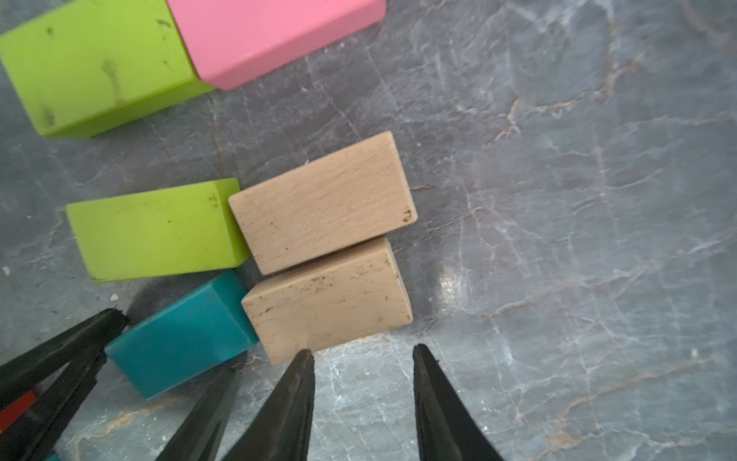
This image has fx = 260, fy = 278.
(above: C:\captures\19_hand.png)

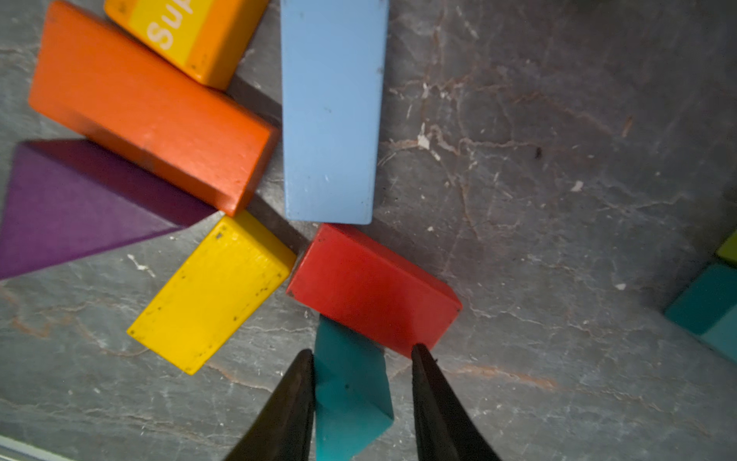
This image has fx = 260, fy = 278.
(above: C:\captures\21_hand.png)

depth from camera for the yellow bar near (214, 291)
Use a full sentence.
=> From the viewpoint of this photo, the yellow bar near (214, 291) is 90 millimetres away.
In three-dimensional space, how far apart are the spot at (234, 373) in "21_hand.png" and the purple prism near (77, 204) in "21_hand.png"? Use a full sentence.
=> The actual distance between the spot at (234, 373) in "21_hand.png" and the purple prism near (77, 204) in "21_hand.png" is close to 88 millimetres.
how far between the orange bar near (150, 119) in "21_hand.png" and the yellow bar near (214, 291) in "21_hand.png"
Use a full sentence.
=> As the crow flies, the orange bar near (150, 119) in "21_hand.png" to the yellow bar near (214, 291) in "21_hand.png" is 54 millimetres.
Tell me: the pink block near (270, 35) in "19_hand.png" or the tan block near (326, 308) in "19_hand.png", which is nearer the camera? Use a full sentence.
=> From the camera's viewpoint, the closer of the pink block near (270, 35) in "19_hand.png" and the tan block near (326, 308) in "19_hand.png" is the pink block.
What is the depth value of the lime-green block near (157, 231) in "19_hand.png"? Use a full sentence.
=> The lime-green block near (157, 231) in "19_hand.png" lies at roughly 93 millimetres from the camera.
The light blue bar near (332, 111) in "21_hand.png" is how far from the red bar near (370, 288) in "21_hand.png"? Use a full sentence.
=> Going straight from the red bar near (370, 288) in "21_hand.png" to the light blue bar near (332, 111) in "21_hand.png" covers 56 millimetres.
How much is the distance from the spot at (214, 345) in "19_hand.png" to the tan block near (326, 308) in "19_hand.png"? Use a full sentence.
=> As the crow flies, the spot at (214, 345) in "19_hand.png" to the tan block near (326, 308) in "19_hand.png" is 51 millimetres.
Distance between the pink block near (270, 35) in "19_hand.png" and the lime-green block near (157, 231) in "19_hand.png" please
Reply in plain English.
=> Straight-line distance, the pink block near (270, 35) in "19_hand.png" to the lime-green block near (157, 231) in "19_hand.png": 75 millimetres.
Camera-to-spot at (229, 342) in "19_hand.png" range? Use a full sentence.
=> From the lens, the spot at (229, 342) in "19_hand.png" is about 106 millimetres away.
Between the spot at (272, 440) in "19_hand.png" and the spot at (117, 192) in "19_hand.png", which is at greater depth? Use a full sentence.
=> Of the spot at (272, 440) in "19_hand.png" and the spot at (117, 192) in "19_hand.png", the more remote from the camera is the spot at (117, 192) in "19_hand.png".
